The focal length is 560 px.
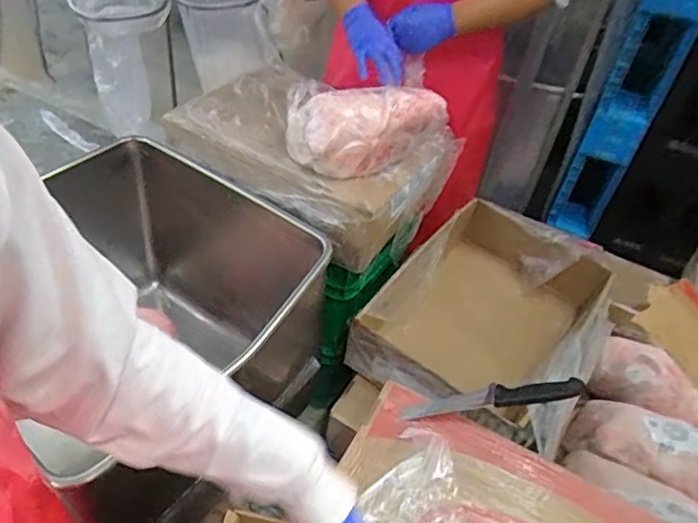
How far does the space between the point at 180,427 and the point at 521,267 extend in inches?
54.21

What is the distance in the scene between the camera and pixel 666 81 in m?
1.816

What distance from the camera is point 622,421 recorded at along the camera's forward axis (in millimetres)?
1213

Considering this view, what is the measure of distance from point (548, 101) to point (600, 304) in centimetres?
79.4

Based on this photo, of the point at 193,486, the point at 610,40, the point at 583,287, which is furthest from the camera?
the point at 610,40

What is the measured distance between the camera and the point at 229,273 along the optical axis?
1504 mm

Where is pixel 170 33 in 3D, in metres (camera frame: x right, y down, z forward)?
(-0.664, -0.843, 2.006)

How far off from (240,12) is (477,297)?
1241 millimetres

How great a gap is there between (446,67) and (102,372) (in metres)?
1.059

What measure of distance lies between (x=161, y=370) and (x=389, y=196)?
31.16 inches

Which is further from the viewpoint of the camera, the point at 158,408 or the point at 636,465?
the point at 636,465

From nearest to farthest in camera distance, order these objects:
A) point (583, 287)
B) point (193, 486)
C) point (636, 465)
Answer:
point (193, 486), point (636, 465), point (583, 287)

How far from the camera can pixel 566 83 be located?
188.3 cm

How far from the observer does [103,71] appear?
6.141ft

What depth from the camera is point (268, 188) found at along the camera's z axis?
121.0 cm

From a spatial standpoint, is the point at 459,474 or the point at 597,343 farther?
the point at 597,343

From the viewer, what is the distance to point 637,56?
1.771 meters

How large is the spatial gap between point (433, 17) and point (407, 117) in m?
0.196

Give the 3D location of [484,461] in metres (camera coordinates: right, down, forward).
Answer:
(0.207, 0.312, 0.918)

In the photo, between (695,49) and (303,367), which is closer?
(303,367)

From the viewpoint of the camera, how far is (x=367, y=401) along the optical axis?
4.421 ft

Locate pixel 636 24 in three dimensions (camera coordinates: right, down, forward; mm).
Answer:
(809, -679, 1712)

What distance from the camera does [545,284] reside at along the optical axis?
1633 mm
